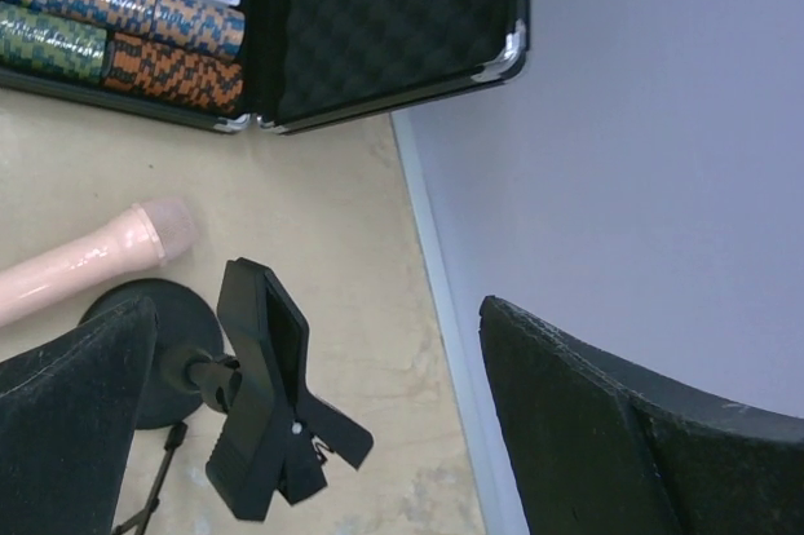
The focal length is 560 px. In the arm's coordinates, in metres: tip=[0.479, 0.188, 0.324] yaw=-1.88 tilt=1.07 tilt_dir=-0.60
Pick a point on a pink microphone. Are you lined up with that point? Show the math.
Pink microphone: pixel (148, 234)
Going straight down, the gripper lands at: (282, 341)
Gap right in the image ~ 0.003 m
Gap up in the image ~ 0.074 m
Image right, in the arm's axes = (cos(yaw), sin(yaw)) = (cos(-1.88), sin(-1.88)) = (-0.304, -0.953)
Image up, in the arm's axes = (-sin(yaw), cos(yaw)) = (0.953, -0.304)
Move = gap right * image right + gap up * image up = 0.003 * (-0.304, -0.953) + 0.074 * (0.953, -0.304) = (0.070, -0.025) m
New position = tip + move = (0.479, 0.188) + (0.070, -0.025) = (0.549, 0.163) m
Distance to move = sqrt(0.070**2 + (-0.025)**2) = 0.074 m
Lined up (within 0.02 m)? 0.074 >= 0.02, so no
